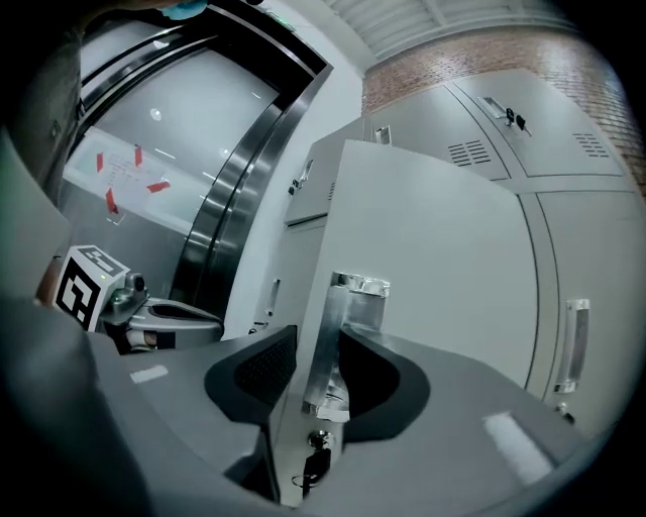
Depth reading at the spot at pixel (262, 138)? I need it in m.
0.701 m
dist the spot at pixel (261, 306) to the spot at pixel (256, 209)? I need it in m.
0.314 m
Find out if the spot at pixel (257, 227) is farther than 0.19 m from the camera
yes
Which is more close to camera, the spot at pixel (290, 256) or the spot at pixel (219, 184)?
the spot at pixel (290, 256)
